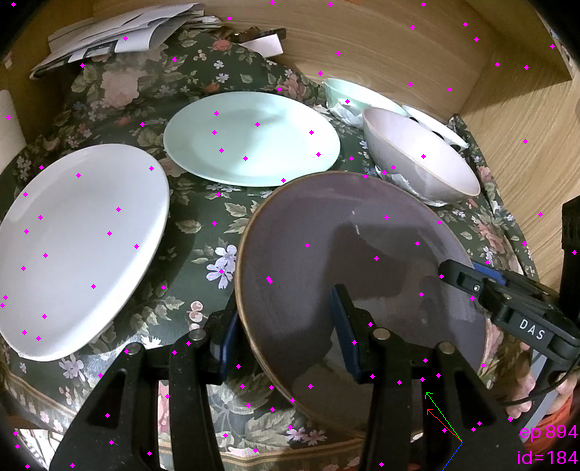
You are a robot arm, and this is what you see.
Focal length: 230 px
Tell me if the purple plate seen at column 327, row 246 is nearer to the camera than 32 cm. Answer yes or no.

yes

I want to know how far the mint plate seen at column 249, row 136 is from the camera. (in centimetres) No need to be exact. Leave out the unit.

22

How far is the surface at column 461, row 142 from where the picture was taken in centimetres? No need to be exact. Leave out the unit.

32

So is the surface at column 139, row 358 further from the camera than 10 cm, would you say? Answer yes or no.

no

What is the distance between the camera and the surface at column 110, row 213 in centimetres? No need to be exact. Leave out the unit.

13

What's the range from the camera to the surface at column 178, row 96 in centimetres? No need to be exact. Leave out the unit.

22

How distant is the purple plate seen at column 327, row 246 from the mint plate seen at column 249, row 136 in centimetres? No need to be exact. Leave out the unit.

15

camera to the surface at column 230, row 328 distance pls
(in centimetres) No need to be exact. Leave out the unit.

8

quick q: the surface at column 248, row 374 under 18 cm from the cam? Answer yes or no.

yes

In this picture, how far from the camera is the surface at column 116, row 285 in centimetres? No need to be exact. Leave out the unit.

10

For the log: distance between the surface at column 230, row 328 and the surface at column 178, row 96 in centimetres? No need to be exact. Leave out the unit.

28

